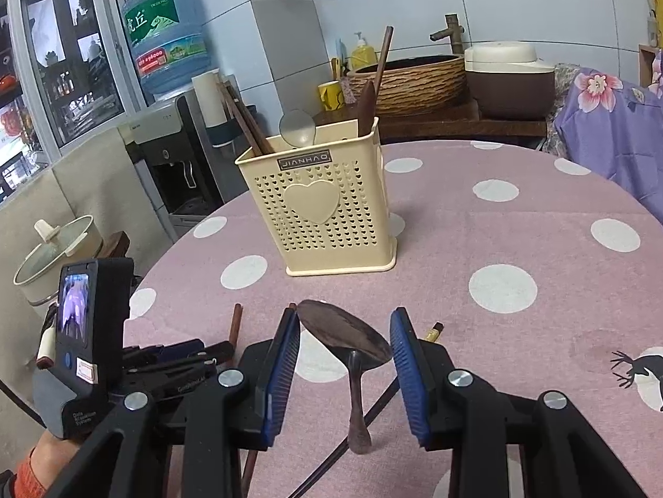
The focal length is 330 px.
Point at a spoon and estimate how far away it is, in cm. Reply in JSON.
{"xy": [296, 125], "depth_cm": 31.6}
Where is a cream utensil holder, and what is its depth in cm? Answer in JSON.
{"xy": [319, 197], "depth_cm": 31.9}
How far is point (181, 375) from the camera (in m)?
0.180
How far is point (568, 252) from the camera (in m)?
0.304
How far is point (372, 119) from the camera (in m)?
0.278
